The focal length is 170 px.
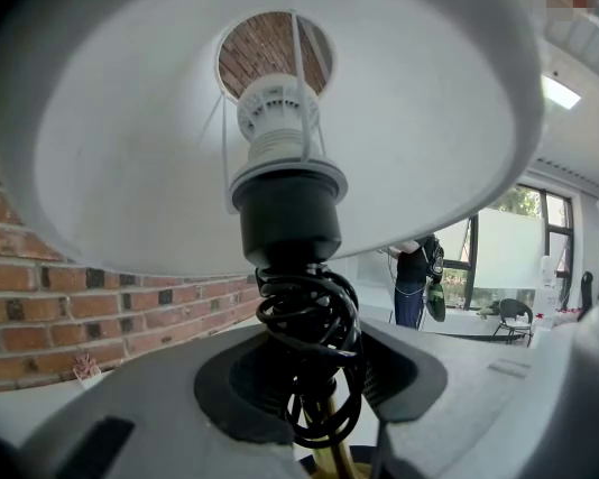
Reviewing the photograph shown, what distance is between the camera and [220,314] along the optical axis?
0.583 metres

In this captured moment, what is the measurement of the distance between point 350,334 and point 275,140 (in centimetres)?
10.5

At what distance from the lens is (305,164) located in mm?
73

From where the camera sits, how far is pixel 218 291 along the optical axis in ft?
1.877

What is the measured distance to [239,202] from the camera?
8.6cm

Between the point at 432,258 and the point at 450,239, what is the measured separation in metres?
1.782

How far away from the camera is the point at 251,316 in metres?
0.752

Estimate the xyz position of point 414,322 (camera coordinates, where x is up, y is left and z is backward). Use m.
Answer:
(-0.724, -0.969, -1.170)

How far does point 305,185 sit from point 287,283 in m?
0.047

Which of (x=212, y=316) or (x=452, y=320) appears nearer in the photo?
(x=212, y=316)

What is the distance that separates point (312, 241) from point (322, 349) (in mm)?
47

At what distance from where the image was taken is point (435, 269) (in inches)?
41.03

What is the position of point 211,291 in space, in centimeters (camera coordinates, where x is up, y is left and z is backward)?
(-17.5, 30.4, -54.4)

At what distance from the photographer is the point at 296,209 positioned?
0.241 feet

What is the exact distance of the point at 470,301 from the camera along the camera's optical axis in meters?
1.740

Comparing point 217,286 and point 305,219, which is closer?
point 305,219

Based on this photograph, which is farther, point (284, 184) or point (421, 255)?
point (421, 255)

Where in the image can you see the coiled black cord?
(310, 324)
